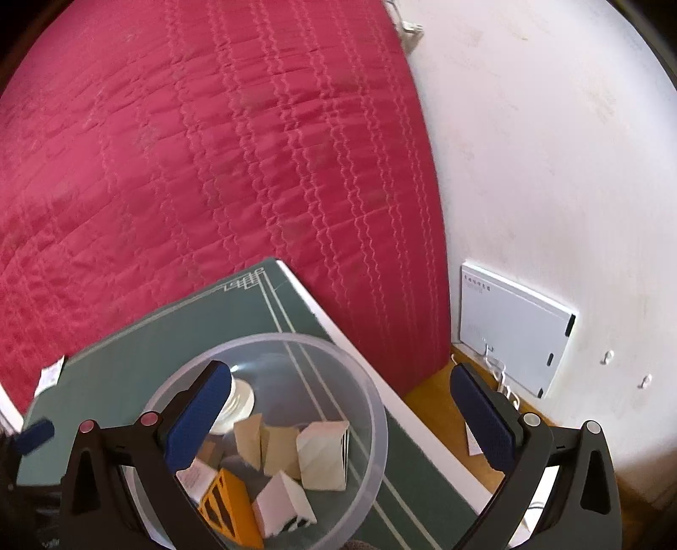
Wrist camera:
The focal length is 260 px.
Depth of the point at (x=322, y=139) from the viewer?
Approx. 51.2 cm.

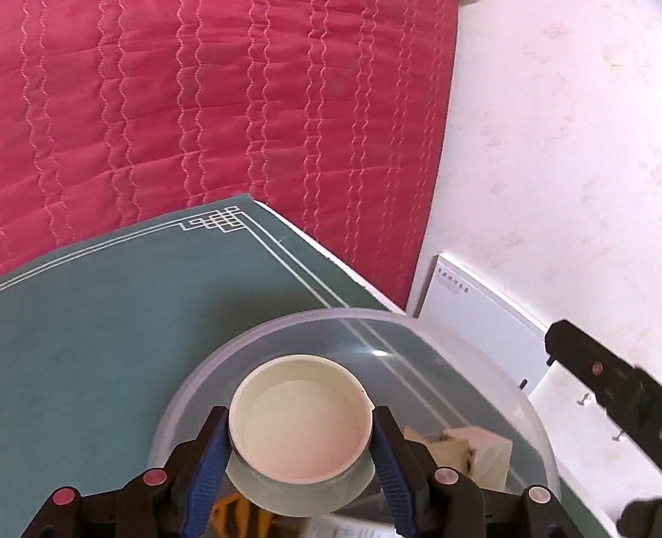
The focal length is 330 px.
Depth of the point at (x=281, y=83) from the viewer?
Approx. 43.7 cm.

